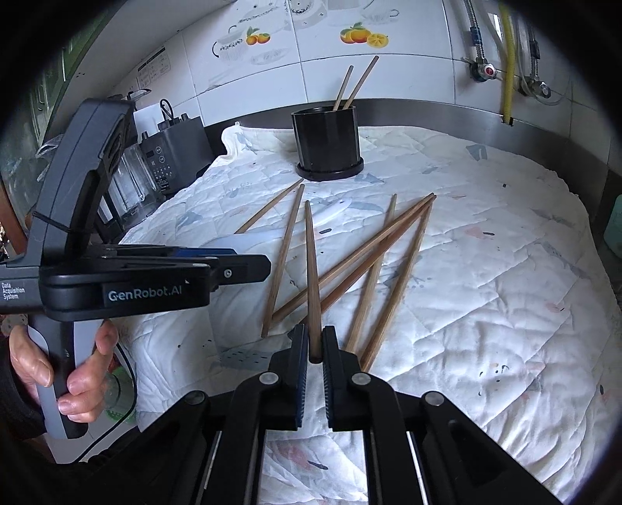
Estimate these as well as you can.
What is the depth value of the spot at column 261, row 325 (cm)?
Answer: About 17.1 cm.
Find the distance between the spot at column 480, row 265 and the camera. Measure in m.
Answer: It's roughly 0.173 m from the lens.
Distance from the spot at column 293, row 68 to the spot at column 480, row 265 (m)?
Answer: About 0.532 m apart.
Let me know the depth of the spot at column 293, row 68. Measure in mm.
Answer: 393 mm, roughly.
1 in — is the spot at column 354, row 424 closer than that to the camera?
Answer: No
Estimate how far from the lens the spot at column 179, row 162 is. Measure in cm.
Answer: Approximately 43.5 cm.
